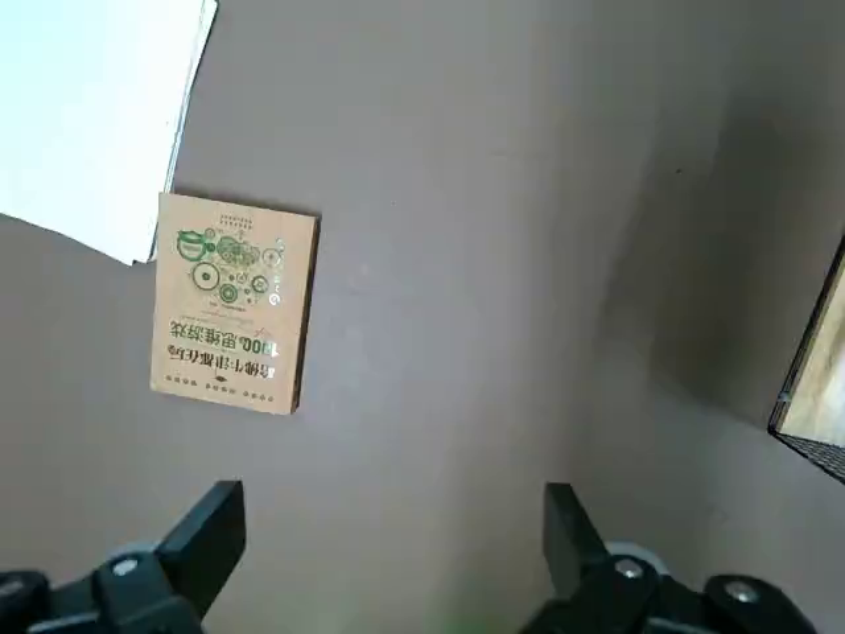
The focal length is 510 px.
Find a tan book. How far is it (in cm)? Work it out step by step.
Pixel: (235, 263)
Edge pixels: (217, 402), (240, 205)
Size in pixels = √((240 - 217)² + (402 - 205)²) = 198 px
Physical size ≈ 22.9 cm
Distance = focal length × physical size / size in pixels = 510 × 22.9 / 198 = 59.0 cm
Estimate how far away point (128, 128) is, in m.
0.551
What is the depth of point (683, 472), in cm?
59.6
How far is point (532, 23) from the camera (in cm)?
50.9
